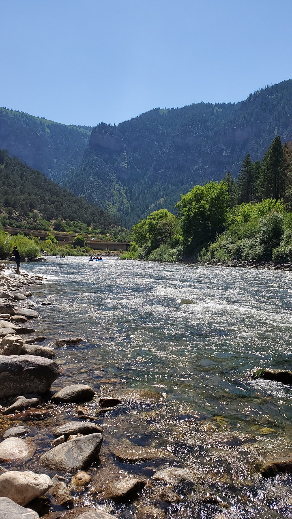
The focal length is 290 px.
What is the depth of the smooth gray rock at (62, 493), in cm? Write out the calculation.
Opposite edges: (58, 482), (66, 506)
Real size: about 29.7 cm
Size in pixels = sqrt((66 - 58)^2 + (506 - 482)^2) = 25 px
Distance from the camera = focal length * real size / size in pixels = 290 * 29.7 / 25 = 344.5 cm
